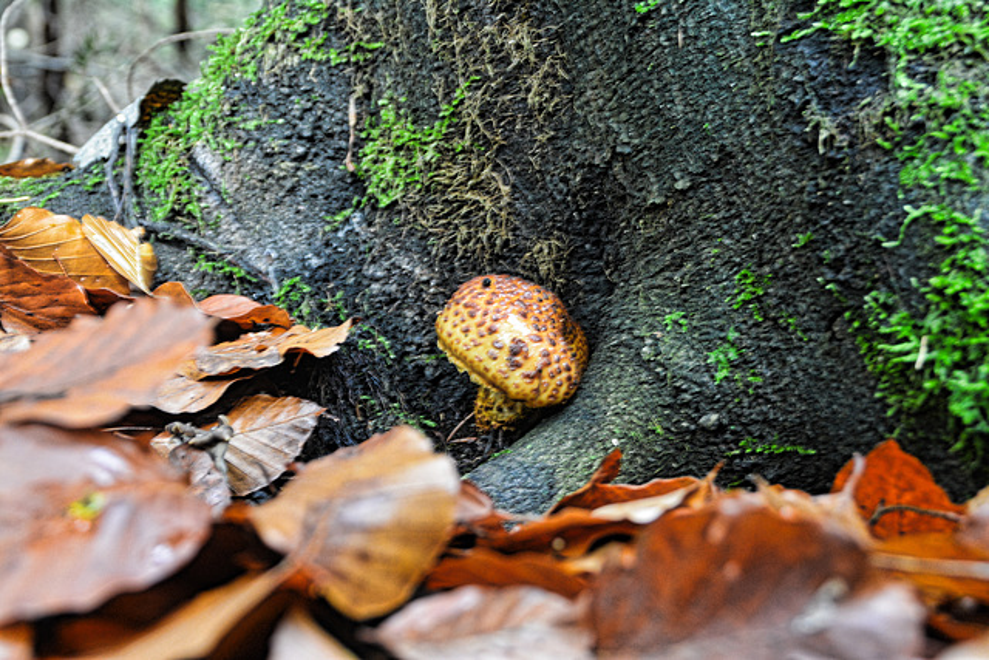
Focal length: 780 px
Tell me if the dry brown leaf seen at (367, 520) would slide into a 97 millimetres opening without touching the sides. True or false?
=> true
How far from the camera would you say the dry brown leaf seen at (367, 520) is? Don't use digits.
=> two hundred two millimetres
